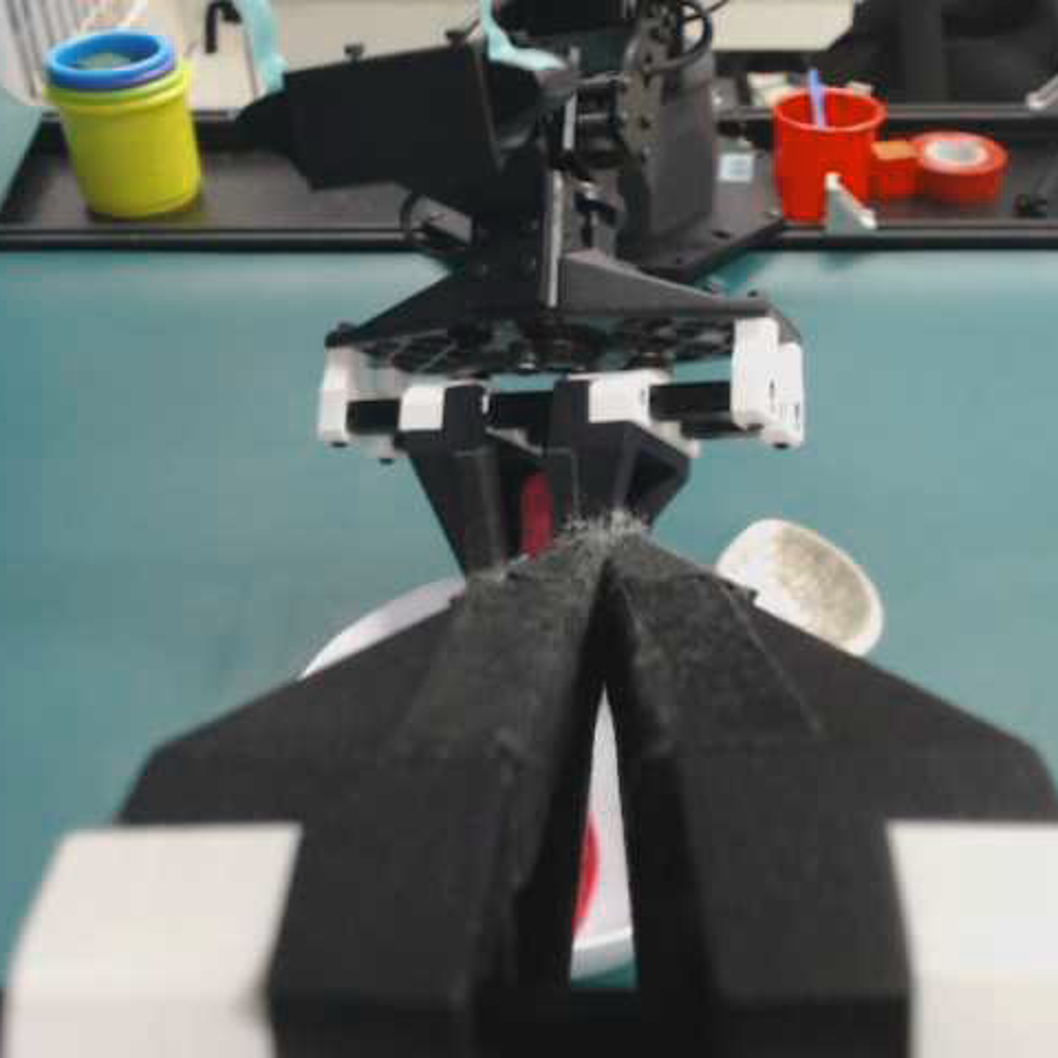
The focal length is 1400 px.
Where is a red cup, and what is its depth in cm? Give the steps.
Position in the image: (825, 142)
Opposite edges: (774, 155), (871, 155)
Size in pixels = 871 − 774 = 97 px
Physical size ≈ 6.0 cm
Depth = focal length × physical size / size in pixels = 1400 × 6.0 / 97 = 86.6 cm
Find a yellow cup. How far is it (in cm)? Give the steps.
Position in the image: (120, 124)
Opposite edges: (119, 91), (140, 217)
Size in pixels = √((140 − 119)² + (217 − 91)²) = 128 px
Physical size ≈ 7.3 cm
Depth = focal length × physical size / size in pixels = 1400 × 7.3 / 128 = 79.8 cm
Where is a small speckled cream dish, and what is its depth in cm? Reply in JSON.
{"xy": [803, 576], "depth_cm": 54.4}
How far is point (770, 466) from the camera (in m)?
0.633
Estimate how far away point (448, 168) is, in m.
0.379
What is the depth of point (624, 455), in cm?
36.2
